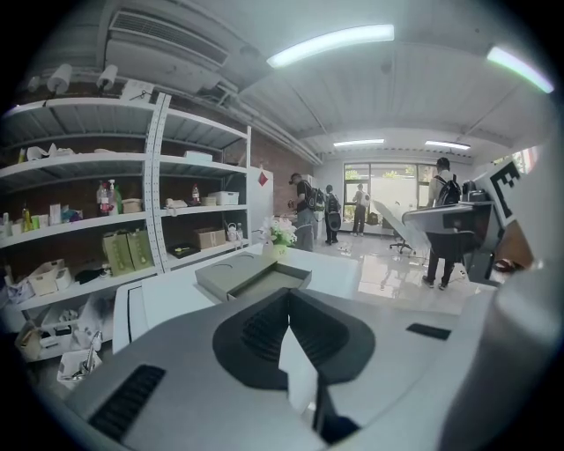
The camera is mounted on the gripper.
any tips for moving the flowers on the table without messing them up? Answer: hold the base, keep it upright
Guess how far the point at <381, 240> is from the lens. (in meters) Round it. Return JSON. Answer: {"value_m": 3.4}
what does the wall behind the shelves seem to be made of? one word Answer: brick
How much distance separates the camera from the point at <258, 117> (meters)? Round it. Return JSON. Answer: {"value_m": 1.8}
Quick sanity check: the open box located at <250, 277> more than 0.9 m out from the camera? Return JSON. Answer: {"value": false}
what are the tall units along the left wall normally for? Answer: storing things
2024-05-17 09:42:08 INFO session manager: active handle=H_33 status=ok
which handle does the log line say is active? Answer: H_33
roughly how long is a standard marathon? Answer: about 42 km
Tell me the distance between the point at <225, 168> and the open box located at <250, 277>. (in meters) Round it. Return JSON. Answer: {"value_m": 1.2}
